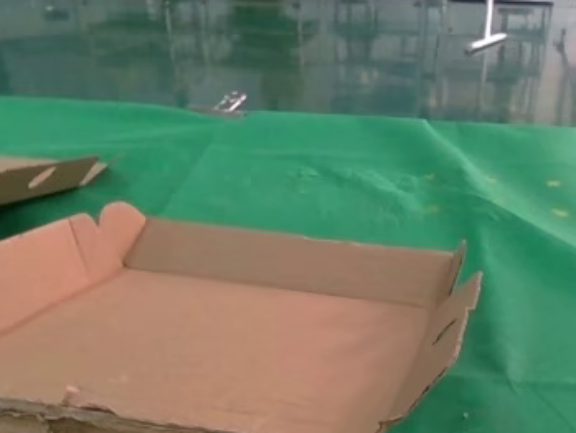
What depth would a depth sensor at the camera report for the surface at 429,427? 1.0 feet
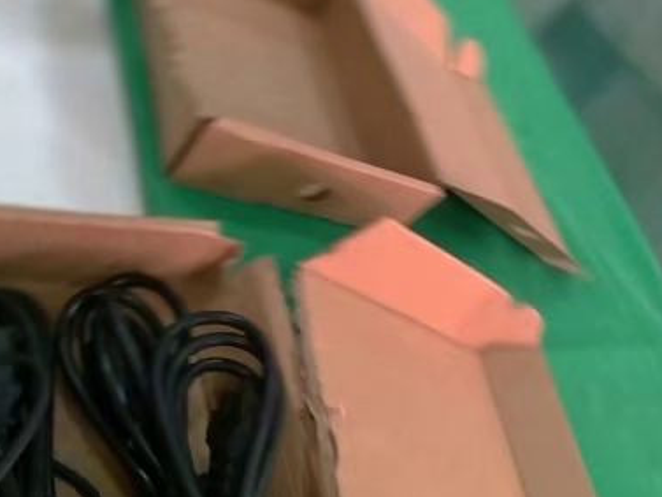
What depth would a depth sensor at the camera report for the surface at 276,374? 1.0 feet
